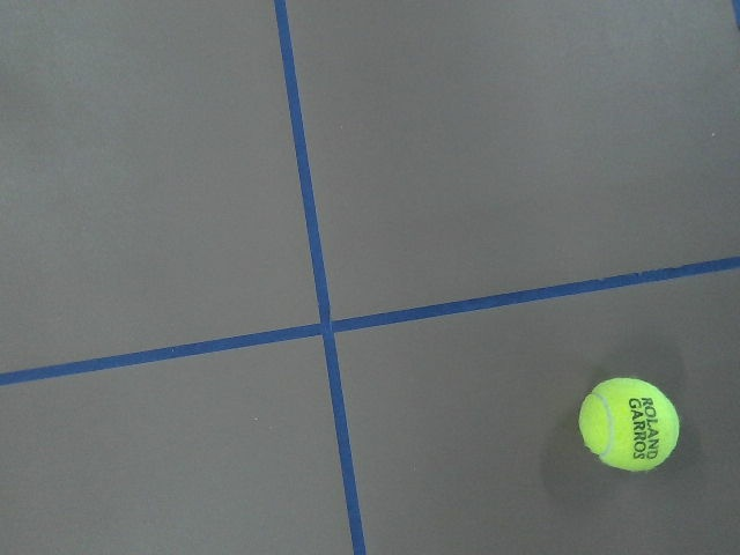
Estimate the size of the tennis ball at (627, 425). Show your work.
True span ≈ 6.5 cm
Opposite edges: (599, 454), (661, 392)
Apparent span = √((661 - 599)² + (454 - 392)²) = 88 px
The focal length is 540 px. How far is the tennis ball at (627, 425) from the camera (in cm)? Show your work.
Depth = focal length · true span / apparent span = 540 · 6.5 / 88 = 39.9 cm
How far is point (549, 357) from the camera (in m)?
0.451
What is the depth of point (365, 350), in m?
0.455
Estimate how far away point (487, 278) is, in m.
0.458
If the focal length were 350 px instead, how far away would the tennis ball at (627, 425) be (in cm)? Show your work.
Depth = focal length · true span / apparent span = 350 · 6.5 / 88 = 25.9 cm
